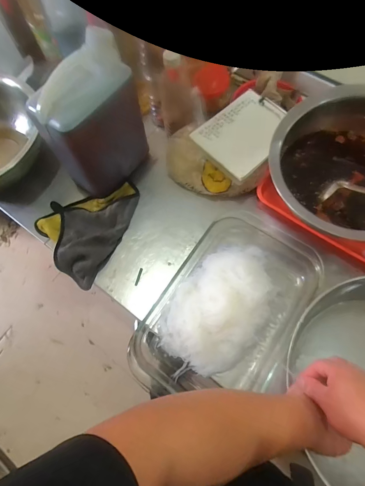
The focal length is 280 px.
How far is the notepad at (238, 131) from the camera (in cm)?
63.5
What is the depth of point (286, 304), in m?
0.51
